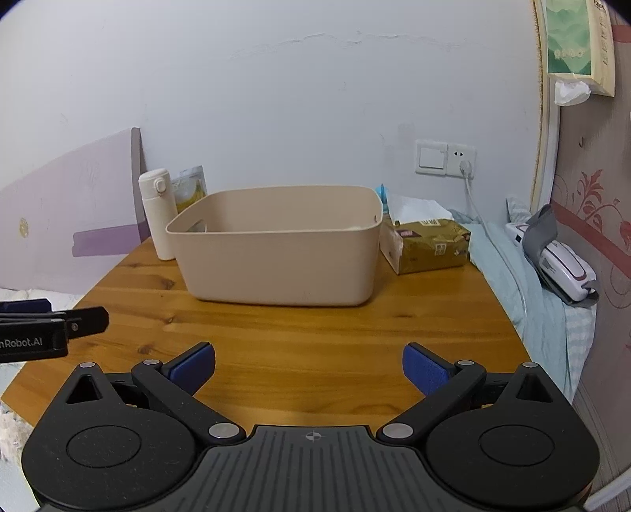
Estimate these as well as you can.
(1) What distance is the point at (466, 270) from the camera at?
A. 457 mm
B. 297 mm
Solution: A
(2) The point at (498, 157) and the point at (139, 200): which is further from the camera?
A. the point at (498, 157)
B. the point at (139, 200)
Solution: B
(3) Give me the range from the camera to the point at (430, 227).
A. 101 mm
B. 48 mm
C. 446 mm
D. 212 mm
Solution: C
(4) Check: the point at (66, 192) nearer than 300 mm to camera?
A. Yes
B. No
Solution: B
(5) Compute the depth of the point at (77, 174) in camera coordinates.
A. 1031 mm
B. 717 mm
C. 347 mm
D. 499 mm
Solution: B
